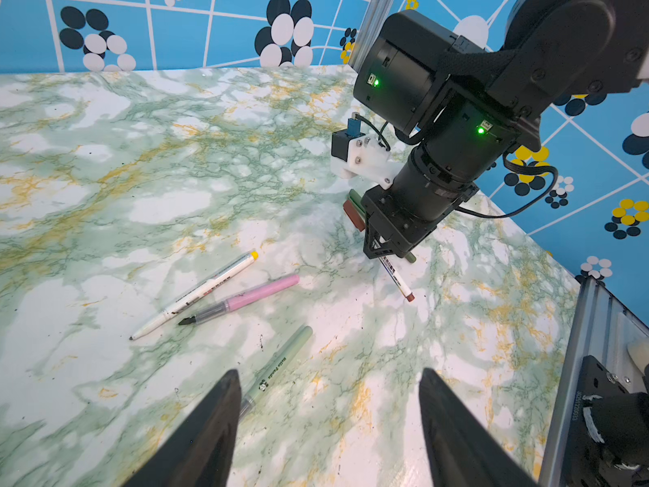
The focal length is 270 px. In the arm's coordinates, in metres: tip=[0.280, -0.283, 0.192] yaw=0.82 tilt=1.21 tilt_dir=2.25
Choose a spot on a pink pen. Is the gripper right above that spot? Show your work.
Pink pen: at (275, 286)
Where the gripper would land: (247, 438)
Gap right in the image: about 0.005 m
Gap up in the image: about 0.124 m
Image right, in the arm's axes = (cos(yaw), sin(yaw)) = (cos(0.82), sin(0.82)) = (0.682, 0.731)
Image up, in the arm's axes = (-sin(yaw), cos(yaw)) = (-0.731, 0.682)
Move = gap right * image right + gap up * image up = 0.005 * (0.682, 0.731) + 0.124 * (-0.731, 0.682) = (-0.087, 0.088) m
Goal = tip + move = (0.280, -0.283) + (-0.087, 0.088) = (0.193, -0.195) m
Distance to move = sqrt((-0.087)^2 + 0.088^2) = 0.124 m
Lined up (within 0.02 m)? 0.124 >= 0.02, so no
